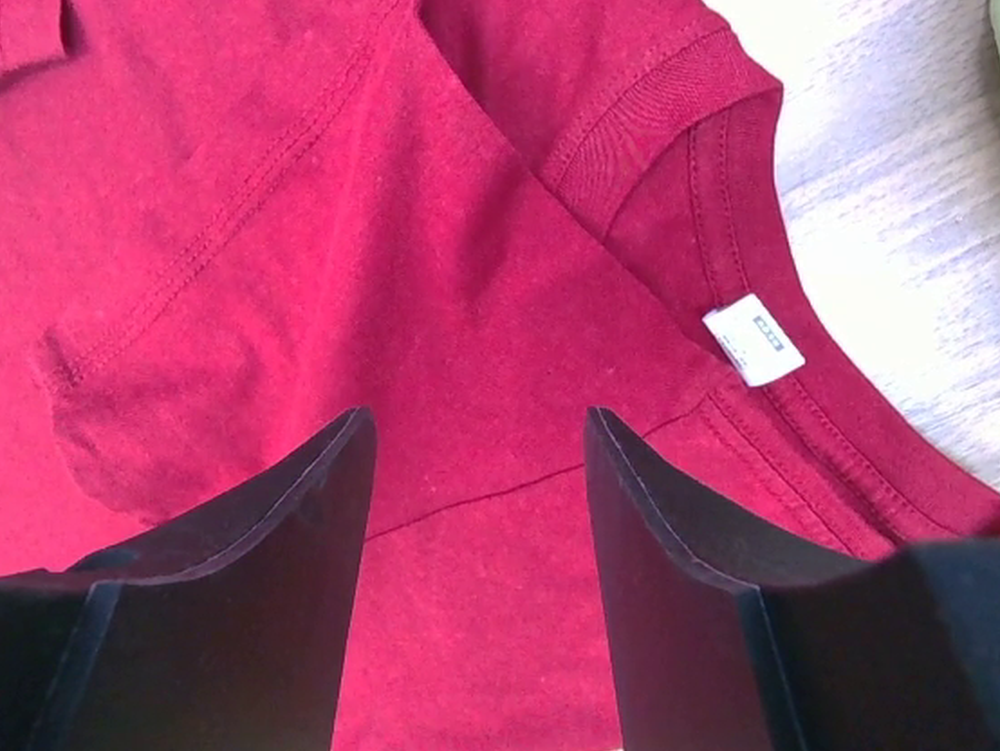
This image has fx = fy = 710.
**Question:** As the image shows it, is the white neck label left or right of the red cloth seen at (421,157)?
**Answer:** right

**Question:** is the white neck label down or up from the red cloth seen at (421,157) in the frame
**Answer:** down

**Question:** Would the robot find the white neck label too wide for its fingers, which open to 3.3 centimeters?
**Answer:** no

